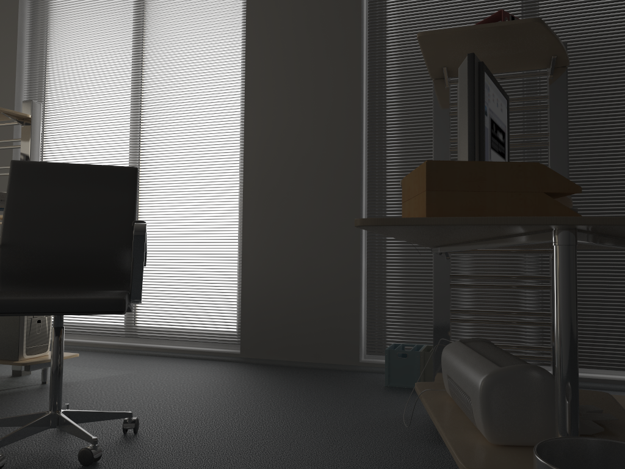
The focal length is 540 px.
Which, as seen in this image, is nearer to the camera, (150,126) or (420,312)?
(420,312)

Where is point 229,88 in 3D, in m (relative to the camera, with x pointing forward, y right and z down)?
(3.88, -0.60, -1.05)

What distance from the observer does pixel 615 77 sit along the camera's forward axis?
2987 mm

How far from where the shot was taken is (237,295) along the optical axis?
3.64m

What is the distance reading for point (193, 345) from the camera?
3.81 meters

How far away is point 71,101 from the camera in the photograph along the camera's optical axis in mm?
4203

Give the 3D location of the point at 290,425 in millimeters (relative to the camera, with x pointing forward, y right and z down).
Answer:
(2151, -89, 760)

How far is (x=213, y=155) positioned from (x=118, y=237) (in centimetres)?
184

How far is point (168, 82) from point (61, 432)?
2.64 m

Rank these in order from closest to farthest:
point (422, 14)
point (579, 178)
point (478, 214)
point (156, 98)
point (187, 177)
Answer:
point (478, 214) < point (579, 178) < point (422, 14) < point (187, 177) < point (156, 98)

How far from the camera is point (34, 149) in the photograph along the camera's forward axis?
312 centimetres

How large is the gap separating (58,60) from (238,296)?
7.95ft

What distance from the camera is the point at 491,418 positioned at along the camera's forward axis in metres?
1.09

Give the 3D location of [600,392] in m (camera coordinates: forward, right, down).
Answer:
(1.57, 0.84, 0.46)

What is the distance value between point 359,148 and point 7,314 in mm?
2265

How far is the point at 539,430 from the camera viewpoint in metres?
1.08

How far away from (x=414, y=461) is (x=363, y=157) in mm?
2058

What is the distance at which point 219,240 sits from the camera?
3.84 m

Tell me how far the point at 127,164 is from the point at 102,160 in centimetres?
24

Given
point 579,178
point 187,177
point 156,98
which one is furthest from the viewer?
point 156,98

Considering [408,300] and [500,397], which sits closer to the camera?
[500,397]

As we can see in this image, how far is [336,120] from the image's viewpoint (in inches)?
134

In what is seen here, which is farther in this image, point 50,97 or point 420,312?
point 50,97
